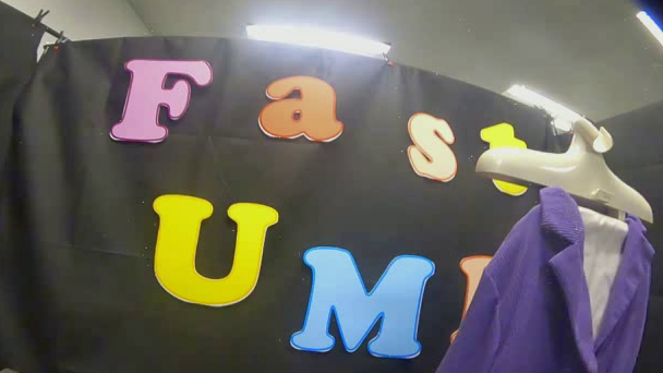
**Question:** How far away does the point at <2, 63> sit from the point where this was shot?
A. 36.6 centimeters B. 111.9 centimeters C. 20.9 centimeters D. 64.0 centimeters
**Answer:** D

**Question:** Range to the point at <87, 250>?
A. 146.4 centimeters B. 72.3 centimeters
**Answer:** B

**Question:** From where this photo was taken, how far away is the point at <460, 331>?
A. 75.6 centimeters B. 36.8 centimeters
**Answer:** B

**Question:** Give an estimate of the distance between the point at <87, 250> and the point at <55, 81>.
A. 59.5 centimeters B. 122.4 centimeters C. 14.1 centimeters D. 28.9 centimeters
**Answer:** A

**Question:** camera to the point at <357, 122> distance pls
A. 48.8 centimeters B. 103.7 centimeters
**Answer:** B

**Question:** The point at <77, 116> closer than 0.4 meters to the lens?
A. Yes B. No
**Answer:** B

